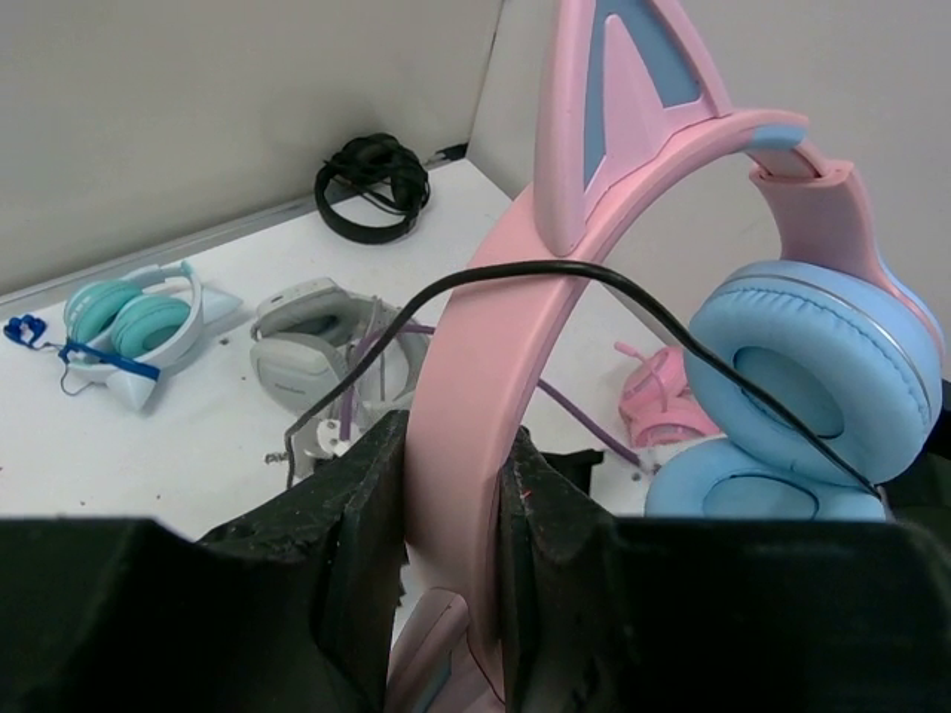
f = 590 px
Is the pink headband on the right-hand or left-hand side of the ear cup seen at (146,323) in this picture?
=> Right
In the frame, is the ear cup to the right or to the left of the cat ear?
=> Left
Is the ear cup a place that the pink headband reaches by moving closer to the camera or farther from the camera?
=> Farther
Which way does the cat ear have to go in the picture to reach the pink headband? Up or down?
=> Down
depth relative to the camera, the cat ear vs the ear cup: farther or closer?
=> Closer
